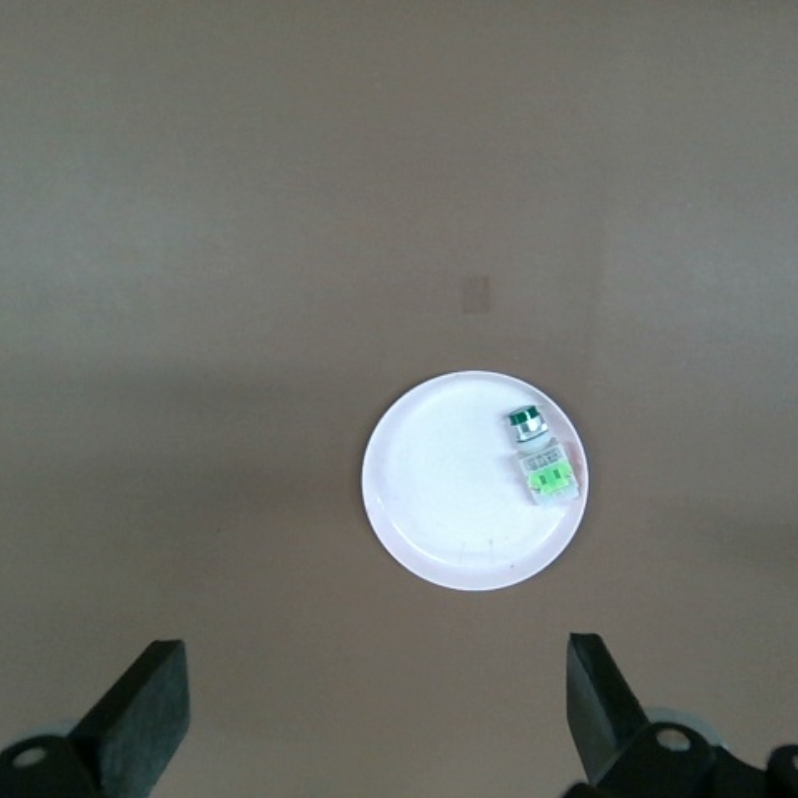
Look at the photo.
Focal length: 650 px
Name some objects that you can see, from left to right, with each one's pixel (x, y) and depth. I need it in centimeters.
- white plate: [444, 491], 54.0 cm
- small glass vial: [549, 476], 51.0 cm

